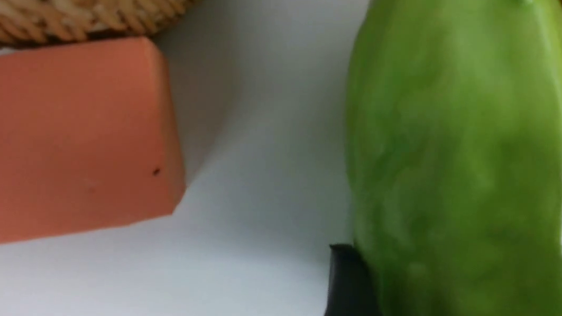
farther-by the point at (307, 188) vs the orange cube @ (68, 135) (inches): 1.8
distance camera to the point at (0, 192) (inches): 3.3
the point at (403, 193) distance from lens (inches): 3.5
the point at (380, 112) distance from viewpoint (inches): 3.5
distance from camera to the point at (109, 155) (inches): 3.4
